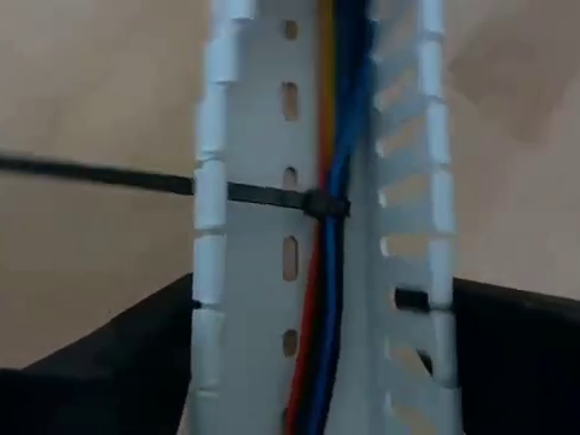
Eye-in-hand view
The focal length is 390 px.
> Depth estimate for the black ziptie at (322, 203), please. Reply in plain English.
Roughly 0.101 m.
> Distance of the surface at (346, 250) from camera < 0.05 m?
no
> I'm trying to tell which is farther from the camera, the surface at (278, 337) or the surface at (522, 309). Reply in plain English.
It's the surface at (278, 337).
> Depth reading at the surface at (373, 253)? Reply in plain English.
Somewhere near 0.099 m.
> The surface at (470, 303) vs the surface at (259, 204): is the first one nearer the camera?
yes
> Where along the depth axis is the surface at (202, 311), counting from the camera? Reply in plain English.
Somewhere near 0.075 m.
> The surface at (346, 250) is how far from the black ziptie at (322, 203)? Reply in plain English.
Estimated: 0.014 m.
